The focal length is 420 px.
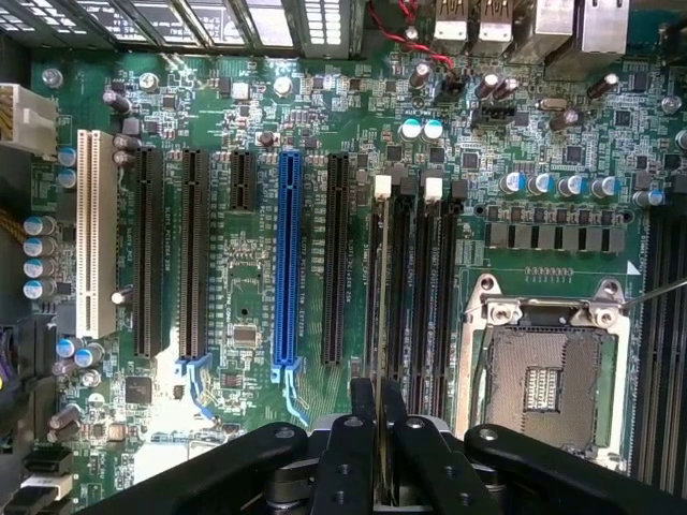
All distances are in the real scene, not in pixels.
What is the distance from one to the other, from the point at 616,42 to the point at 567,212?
0.067 metres

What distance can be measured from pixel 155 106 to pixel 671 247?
0.235 m

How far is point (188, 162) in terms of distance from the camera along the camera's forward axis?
0.174 metres

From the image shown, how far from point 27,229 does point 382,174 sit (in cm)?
15.2

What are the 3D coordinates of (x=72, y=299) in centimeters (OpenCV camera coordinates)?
(-12.0, 1.7, 18.6)

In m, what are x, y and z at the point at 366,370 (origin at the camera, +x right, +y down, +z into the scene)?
(0.011, 0.048, 0.188)

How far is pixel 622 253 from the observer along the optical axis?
18.7cm

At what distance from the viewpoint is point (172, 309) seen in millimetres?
187

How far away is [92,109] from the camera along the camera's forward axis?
18.2cm

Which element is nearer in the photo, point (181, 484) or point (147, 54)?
point (181, 484)

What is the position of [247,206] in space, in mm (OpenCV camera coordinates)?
(-40, -24, 178)

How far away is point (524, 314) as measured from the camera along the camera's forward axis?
187 millimetres

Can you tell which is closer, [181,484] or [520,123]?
[181,484]

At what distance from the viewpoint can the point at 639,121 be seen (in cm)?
18.4

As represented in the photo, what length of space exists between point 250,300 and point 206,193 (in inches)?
1.98

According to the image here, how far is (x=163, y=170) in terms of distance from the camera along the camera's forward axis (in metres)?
0.184

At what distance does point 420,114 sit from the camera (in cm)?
18.4

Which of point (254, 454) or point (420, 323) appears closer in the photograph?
point (254, 454)

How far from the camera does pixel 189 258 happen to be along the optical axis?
18.1 cm

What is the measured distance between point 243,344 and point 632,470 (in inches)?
7.36

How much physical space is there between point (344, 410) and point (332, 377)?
0.016 metres
